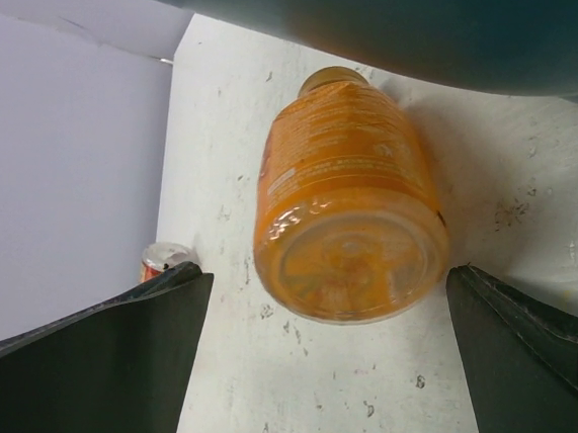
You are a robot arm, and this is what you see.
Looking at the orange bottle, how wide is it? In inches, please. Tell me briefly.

About 2 inches.

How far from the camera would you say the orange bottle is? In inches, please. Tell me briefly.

Roughly 5 inches from the viewpoint.

